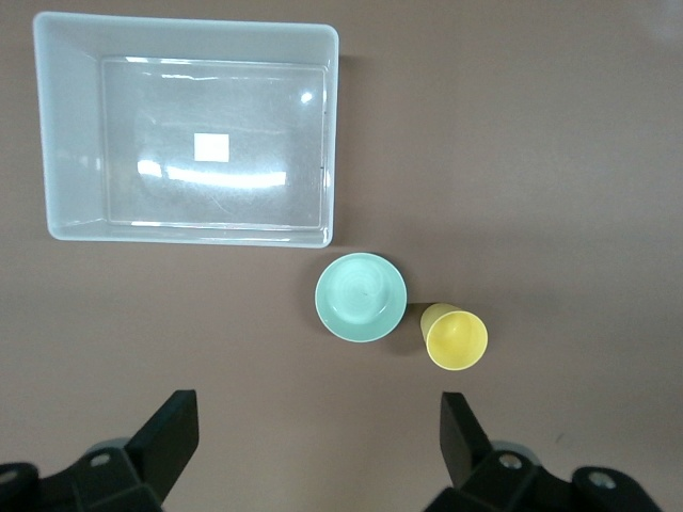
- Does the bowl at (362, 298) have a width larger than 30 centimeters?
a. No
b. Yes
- a
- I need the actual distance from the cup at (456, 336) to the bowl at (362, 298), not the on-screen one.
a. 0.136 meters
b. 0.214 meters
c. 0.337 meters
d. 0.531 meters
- a
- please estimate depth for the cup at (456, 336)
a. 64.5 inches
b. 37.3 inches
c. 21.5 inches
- c
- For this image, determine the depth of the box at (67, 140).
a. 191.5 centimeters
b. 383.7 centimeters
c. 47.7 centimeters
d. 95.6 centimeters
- c
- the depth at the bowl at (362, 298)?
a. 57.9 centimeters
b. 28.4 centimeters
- a
